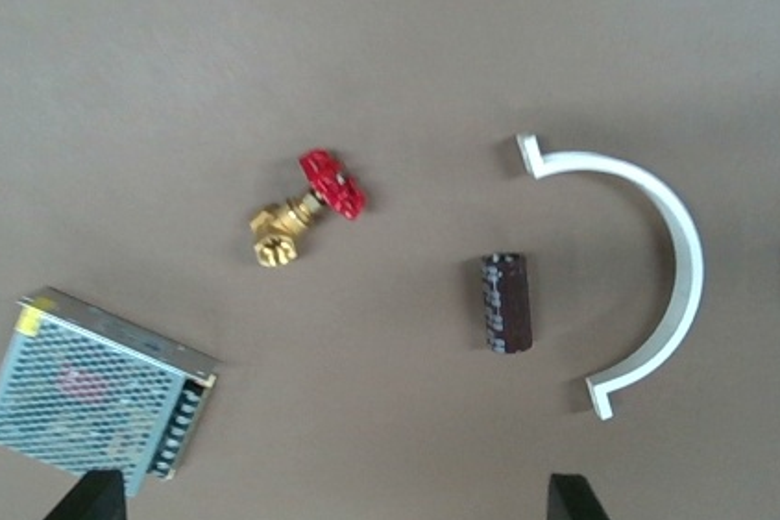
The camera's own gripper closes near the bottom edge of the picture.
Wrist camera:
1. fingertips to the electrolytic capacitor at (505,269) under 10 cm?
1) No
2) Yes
1)
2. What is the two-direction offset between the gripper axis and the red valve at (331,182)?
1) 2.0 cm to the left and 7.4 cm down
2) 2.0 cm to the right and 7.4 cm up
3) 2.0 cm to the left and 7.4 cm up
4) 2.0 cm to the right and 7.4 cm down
3)
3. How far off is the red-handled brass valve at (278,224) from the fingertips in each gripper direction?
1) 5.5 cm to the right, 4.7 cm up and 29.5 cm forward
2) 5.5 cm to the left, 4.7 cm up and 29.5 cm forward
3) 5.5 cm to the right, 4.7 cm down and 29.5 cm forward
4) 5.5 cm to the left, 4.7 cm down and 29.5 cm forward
2)
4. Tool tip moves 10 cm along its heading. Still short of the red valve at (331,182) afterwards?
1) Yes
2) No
1)
